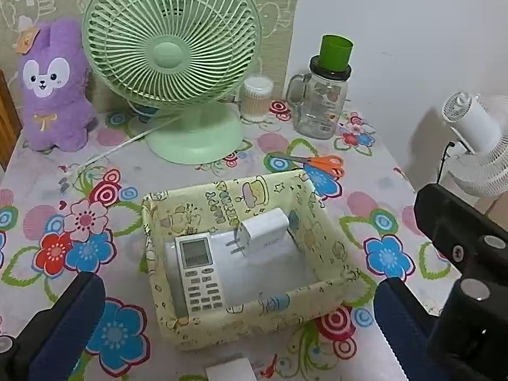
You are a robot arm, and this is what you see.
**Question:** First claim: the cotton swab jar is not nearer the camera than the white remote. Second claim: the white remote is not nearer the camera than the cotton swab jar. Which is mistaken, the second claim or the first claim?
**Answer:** the second claim

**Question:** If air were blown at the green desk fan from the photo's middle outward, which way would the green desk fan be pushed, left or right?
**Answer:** left

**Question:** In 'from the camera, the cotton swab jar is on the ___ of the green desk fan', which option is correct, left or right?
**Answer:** right

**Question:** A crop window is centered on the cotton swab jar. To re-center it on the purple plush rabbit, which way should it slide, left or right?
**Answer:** left

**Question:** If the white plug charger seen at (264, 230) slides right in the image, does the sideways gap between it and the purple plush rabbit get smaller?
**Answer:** no

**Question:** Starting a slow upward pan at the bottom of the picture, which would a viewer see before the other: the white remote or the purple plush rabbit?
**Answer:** the white remote

